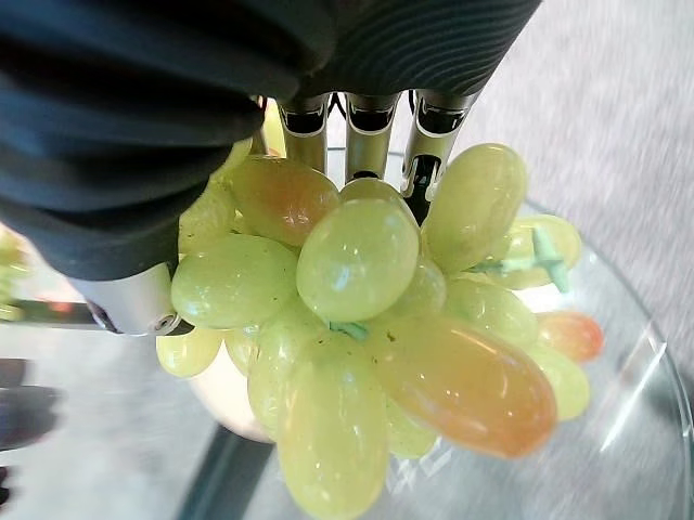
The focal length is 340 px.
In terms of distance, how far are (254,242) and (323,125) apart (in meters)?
0.059

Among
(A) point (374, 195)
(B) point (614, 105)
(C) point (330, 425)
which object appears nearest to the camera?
(C) point (330, 425)

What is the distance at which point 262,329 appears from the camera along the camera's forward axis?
0.093 meters

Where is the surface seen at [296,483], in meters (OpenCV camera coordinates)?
(-0.008, 0.045, 0.074)

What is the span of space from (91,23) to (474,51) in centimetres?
6.4

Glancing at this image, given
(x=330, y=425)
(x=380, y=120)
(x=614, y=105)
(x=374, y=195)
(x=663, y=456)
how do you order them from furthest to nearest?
(x=614, y=105) → (x=663, y=456) → (x=380, y=120) → (x=374, y=195) → (x=330, y=425)

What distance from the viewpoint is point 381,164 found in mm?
141

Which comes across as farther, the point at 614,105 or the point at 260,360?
the point at 614,105

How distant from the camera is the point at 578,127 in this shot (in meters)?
0.305

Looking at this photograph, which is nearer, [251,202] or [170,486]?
[251,202]

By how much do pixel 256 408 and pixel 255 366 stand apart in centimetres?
1.2

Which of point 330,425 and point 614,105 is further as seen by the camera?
point 614,105

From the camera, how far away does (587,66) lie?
0.317 metres

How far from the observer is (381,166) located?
0.141 metres

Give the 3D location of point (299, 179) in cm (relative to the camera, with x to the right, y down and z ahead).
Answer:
(-0.8, -2.5, 8.6)

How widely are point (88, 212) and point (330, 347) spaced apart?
53 mm

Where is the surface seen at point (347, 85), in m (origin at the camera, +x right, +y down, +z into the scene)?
(0.003, -0.043, 0.076)

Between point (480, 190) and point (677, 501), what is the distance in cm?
24.6

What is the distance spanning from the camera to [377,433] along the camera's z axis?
0.252ft

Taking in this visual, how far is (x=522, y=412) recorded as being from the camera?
68 millimetres

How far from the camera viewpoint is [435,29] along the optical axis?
0.201ft

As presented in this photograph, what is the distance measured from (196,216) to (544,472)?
10.10 inches

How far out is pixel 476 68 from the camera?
2.88 inches
